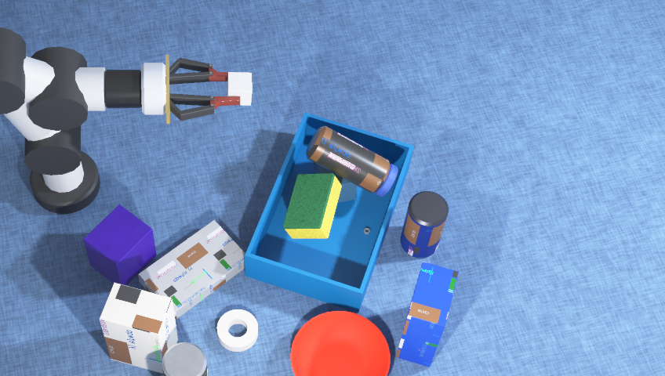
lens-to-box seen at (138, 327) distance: 5 feet
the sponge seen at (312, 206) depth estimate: 6 feet
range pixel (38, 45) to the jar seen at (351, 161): 2 feet
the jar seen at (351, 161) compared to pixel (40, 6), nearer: the jar seen at (351, 161)
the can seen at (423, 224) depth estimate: 6 feet
